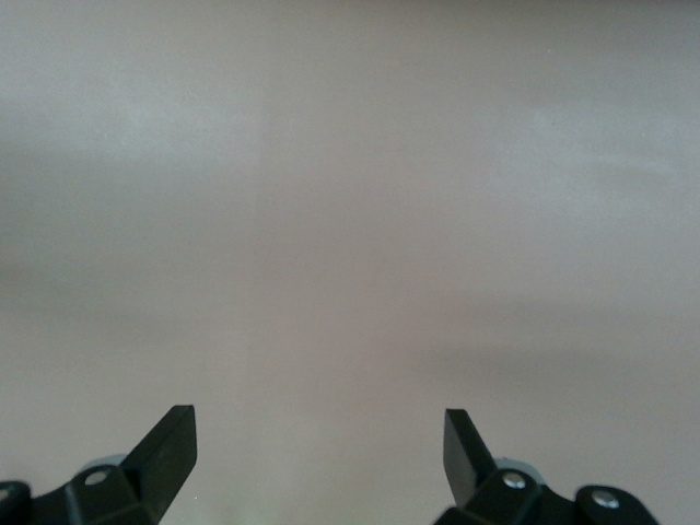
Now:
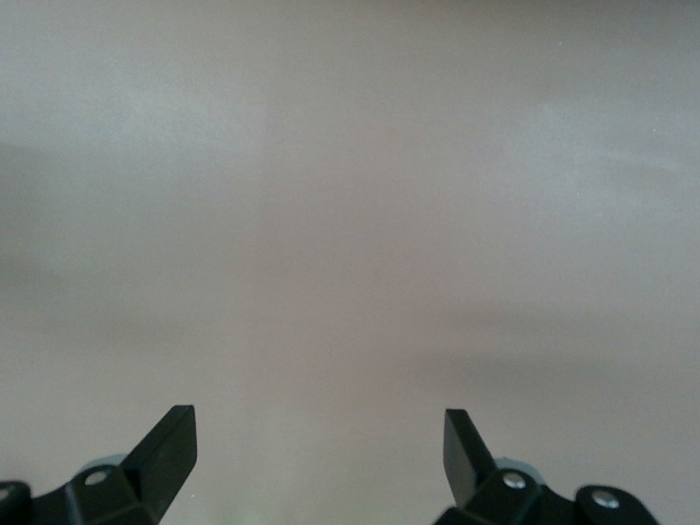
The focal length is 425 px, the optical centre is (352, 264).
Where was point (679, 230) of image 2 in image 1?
[670, 232]
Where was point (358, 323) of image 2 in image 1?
[354, 327]
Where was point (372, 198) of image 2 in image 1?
[366, 205]
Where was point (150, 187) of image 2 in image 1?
[148, 197]
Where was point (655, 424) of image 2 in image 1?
[648, 423]
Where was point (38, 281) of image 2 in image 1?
[41, 290]
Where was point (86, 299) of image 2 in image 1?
[88, 307]
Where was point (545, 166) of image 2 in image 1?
[536, 171]
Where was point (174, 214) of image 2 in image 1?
[172, 224]
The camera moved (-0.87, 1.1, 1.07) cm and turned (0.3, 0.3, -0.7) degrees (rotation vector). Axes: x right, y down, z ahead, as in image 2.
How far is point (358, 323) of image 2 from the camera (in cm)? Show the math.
Same point in image 1: (354, 327)
Lens distortion: small
Without the rotation = (354, 327) rotated by (-0.3, -0.3, 0.7) degrees = (351, 329)
Disparity in x = 351 - 358 = -7 px, too small to triangulate
Depth ≈ 58.6 cm
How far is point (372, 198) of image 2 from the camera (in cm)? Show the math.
Same point in image 1: (366, 205)
Lens distortion: small
Without the rotation = (366, 205) rotated by (-0.3, -0.3, 0.7) degrees = (364, 207)
Disparity in y = 207 - 198 = 9 px, too small to triangulate
Depth ≈ 56.1 cm
